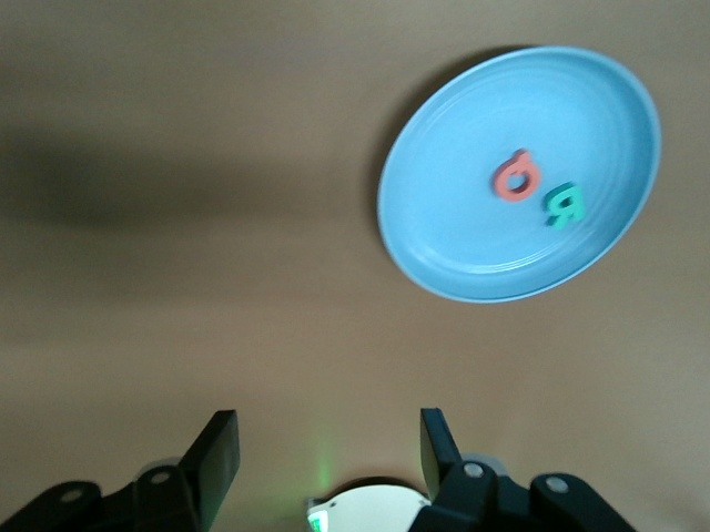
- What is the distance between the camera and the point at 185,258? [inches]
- Depth: 13.6 inches.
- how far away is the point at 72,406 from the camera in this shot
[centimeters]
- Somewhere near 44.6 centimeters.
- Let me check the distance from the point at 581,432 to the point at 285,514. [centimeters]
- 41.9 centimeters
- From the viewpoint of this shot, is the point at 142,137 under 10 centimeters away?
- Nope.
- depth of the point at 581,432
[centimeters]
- Roughly 53.1 centimeters from the viewpoint.
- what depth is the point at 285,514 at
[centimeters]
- 61.2 centimeters from the camera.
